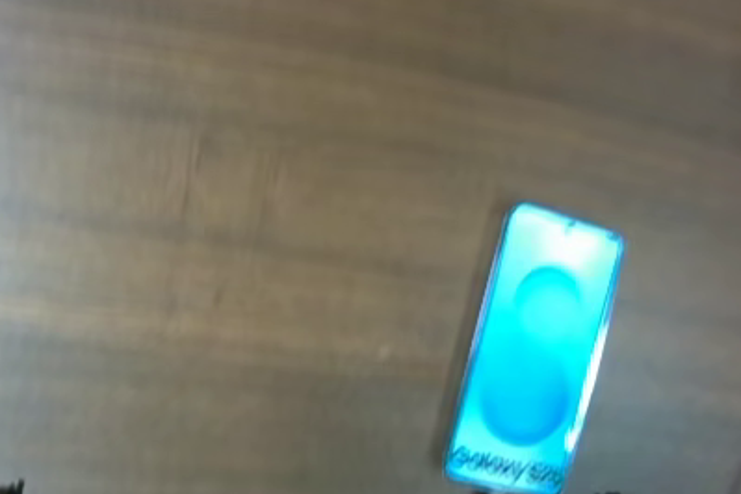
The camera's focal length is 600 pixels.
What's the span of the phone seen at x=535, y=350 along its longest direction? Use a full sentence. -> In real life, the phone seen at x=535, y=350 is about 0.148 meters long.
